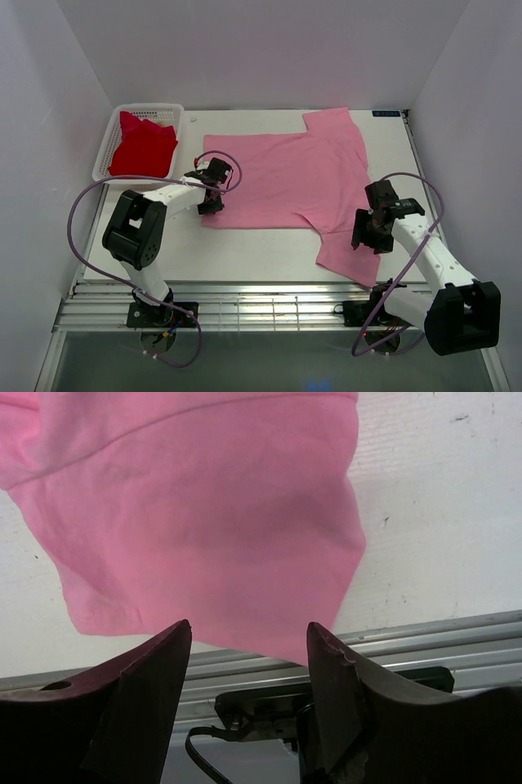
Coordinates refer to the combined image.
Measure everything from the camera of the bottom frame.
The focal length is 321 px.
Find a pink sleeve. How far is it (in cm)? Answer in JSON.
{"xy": [204, 515], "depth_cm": 17.6}
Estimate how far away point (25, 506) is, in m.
0.17
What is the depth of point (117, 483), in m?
0.17
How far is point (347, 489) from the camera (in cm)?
16.6
